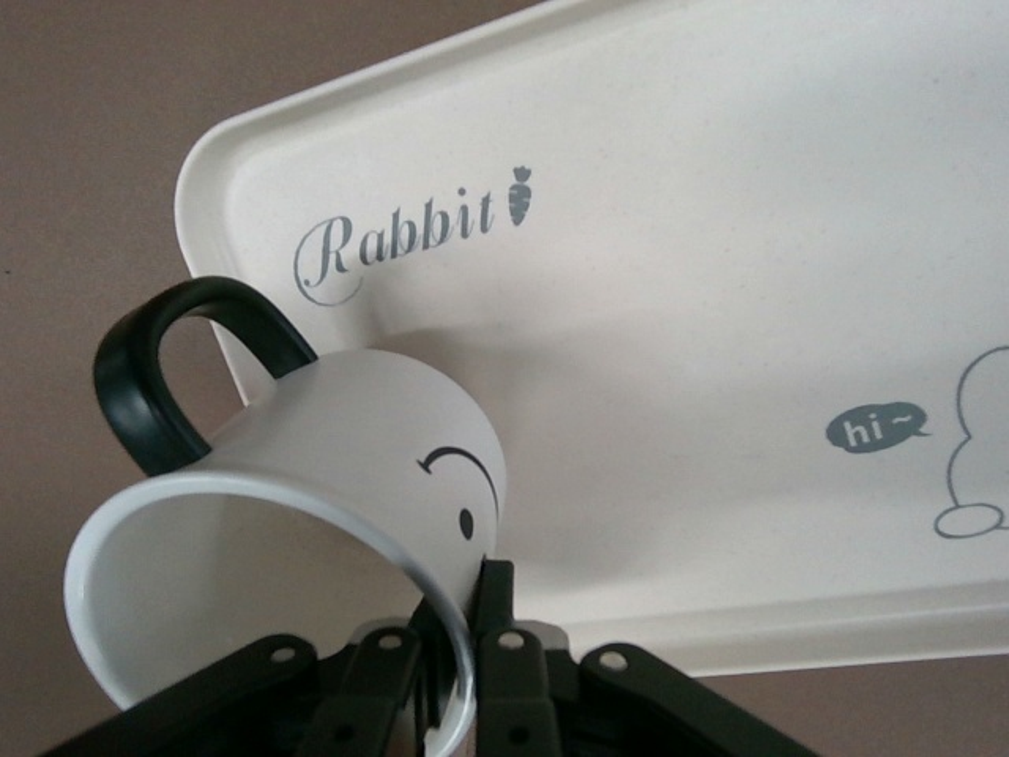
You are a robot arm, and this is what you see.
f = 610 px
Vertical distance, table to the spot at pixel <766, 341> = 0.0 cm
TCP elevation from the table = 6.1 cm
